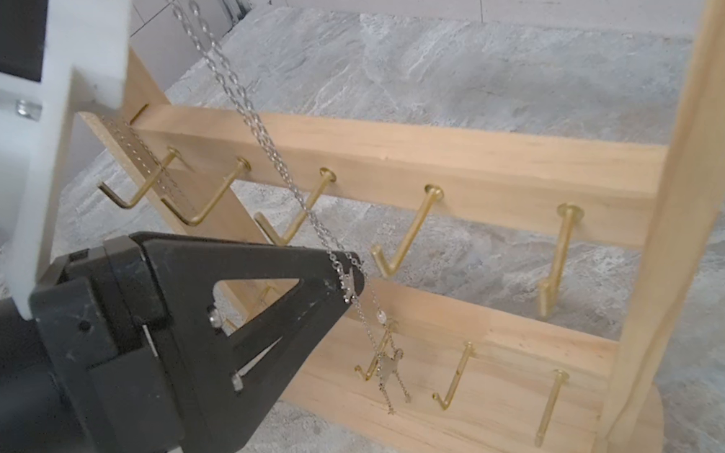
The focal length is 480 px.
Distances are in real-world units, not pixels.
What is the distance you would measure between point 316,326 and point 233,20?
0.72 metres

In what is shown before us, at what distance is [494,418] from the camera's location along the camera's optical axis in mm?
255

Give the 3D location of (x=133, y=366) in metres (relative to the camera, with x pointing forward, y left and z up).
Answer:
(0.129, 0.062, -0.036)

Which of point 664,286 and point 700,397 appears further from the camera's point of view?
point 700,397

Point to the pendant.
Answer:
(390, 366)

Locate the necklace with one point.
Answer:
[224,67]

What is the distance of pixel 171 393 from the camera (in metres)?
0.14

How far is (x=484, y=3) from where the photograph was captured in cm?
54.7

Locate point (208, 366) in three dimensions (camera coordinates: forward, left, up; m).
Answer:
(0.145, 0.047, -0.040)

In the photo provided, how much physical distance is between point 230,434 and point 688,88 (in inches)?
5.62

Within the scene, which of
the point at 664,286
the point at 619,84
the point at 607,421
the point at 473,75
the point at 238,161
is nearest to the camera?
the point at 664,286

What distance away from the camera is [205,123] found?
0.20 metres

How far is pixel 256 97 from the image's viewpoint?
1.940 feet

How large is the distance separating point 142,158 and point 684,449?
29.8 cm

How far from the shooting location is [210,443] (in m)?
0.14

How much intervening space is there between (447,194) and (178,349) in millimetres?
90

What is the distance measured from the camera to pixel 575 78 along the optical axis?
432 mm

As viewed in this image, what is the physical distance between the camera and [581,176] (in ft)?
0.39

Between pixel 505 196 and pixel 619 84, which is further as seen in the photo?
pixel 619 84
